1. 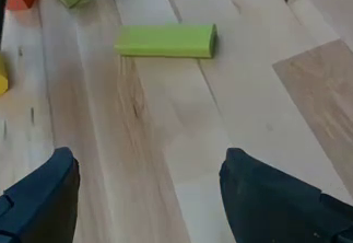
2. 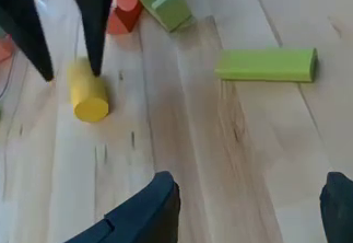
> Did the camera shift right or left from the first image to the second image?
left
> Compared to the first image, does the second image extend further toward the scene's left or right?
left
